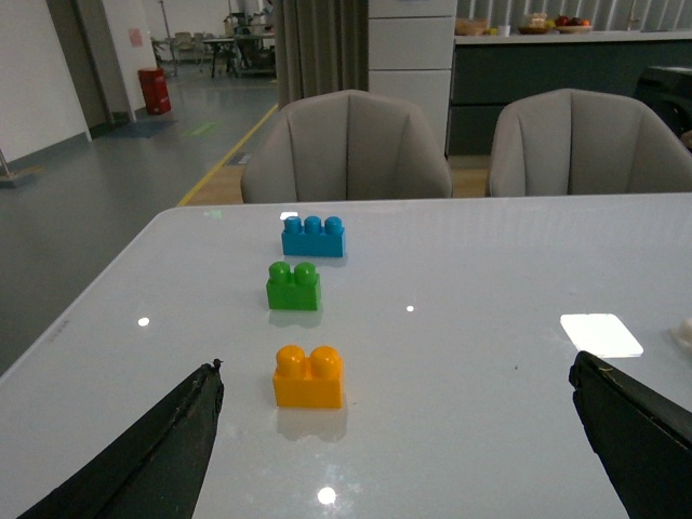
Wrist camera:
object width the block @ (306, 383): 2.6 in.
